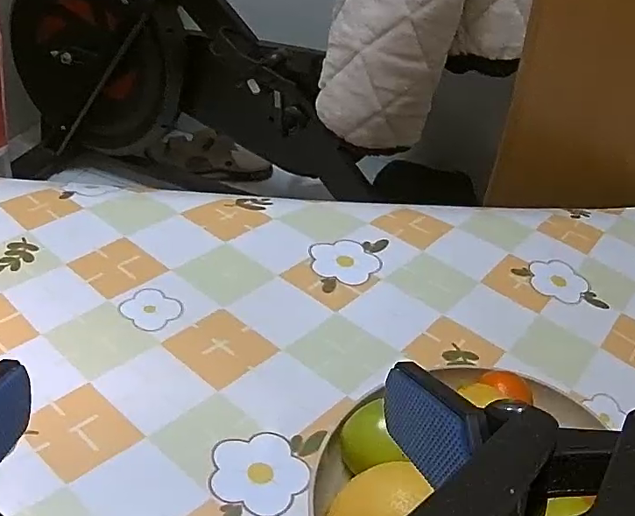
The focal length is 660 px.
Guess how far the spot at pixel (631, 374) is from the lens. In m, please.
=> 0.434
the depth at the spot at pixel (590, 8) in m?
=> 0.606
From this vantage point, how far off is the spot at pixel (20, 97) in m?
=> 1.396
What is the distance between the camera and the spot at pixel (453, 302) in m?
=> 0.478
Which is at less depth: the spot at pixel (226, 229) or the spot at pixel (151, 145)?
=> spot at pixel (226, 229)
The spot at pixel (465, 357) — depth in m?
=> 0.433
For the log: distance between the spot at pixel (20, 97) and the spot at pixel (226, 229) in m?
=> 1.132
